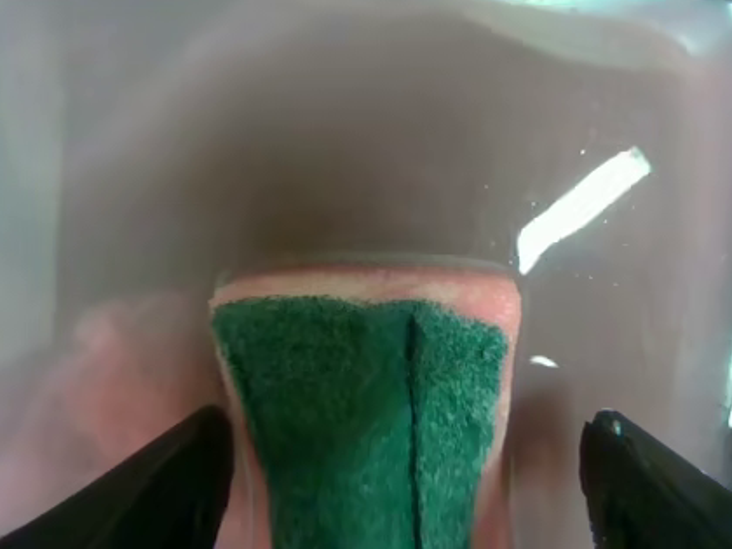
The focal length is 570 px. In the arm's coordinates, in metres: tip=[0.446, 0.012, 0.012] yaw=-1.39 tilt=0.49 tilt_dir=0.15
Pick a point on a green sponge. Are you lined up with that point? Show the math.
Green sponge: at (356, 393)
Spot straight below the gripper: (403, 436)
Error right in the picture ≈ -0.007 m
Error up in the picture ≈ 0.011 m
Picture right, in the arm's axes = (cos(yaw), sin(yaw)) = (cos(-1.39), sin(-1.39)) = (0.180, -0.984)
Picture up, in the arm's axes = (-sin(yaw), cos(yaw)) = (0.984, 0.180)
Move = error right * picture right + error up * picture up = -0.007 * (0.180, -0.984) + 0.011 * (0.984, 0.180) = (0.010, 0.009) m
New position = tip + move = (0.446, 0.012) + (0.010, 0.009) = (0.456, 0.021) m
Length of the move = sqrt(0.010^2 + 0.009^2) = 0.013 m
Lined up (within 0.02 m)? 0.013 < 0.02, so yes
